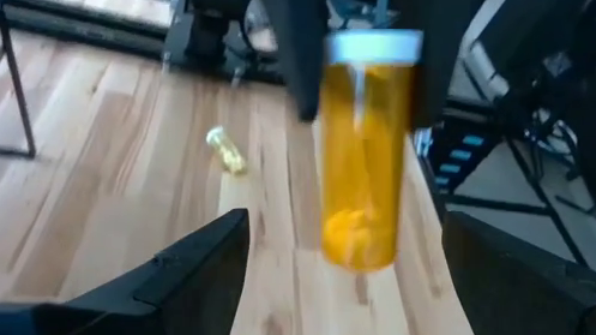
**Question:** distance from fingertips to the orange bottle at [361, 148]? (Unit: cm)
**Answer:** 2.4 cm

